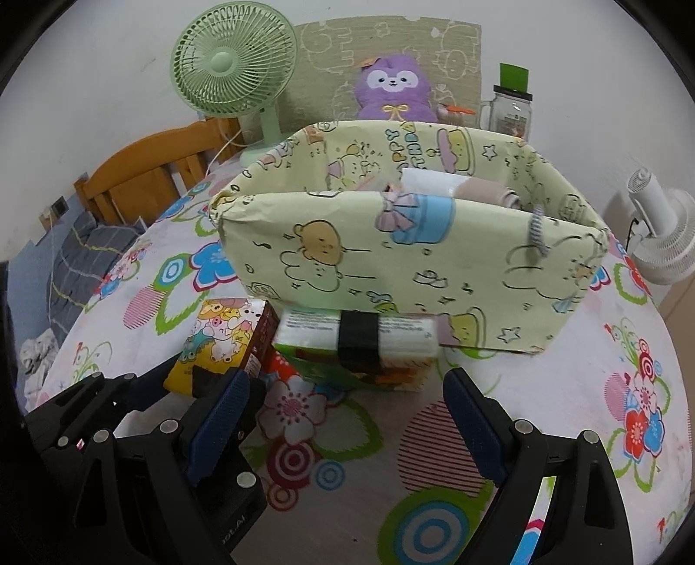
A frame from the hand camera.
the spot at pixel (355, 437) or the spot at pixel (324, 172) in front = The spot at pixel (355, 437)
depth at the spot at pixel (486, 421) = 7.2 centimeters
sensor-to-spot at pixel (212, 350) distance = 13.5 centimeters
